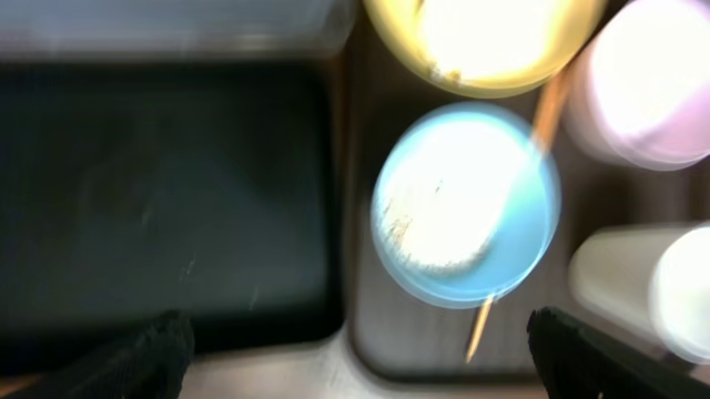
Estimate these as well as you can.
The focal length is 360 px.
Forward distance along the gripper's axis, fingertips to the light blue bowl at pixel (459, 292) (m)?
Something like 0.125 m.

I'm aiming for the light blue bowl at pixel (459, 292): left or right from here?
Hmm, right.

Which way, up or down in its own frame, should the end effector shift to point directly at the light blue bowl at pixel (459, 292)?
It's down.

